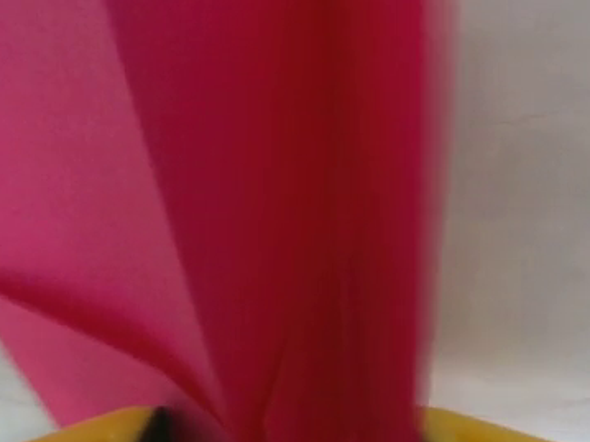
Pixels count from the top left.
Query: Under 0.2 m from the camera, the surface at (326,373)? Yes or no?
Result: yes
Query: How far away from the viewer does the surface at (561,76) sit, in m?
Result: Depth: 0.110 m.
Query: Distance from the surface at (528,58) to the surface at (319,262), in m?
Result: Somewhere around 0.051 m.
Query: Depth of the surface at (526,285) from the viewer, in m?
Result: Approximately 0.118 m.
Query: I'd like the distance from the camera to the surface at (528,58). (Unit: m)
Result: Its depth is about 0.111 m.
